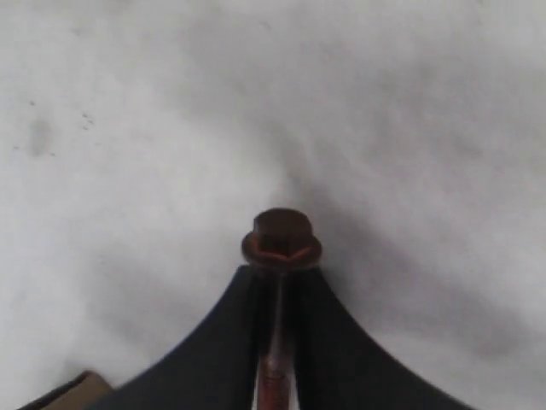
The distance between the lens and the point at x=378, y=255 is 11.7 centimetres.
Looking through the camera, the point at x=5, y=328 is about 17.8 centimetres away.
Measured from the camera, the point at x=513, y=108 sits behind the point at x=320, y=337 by 2.0 centimetres.
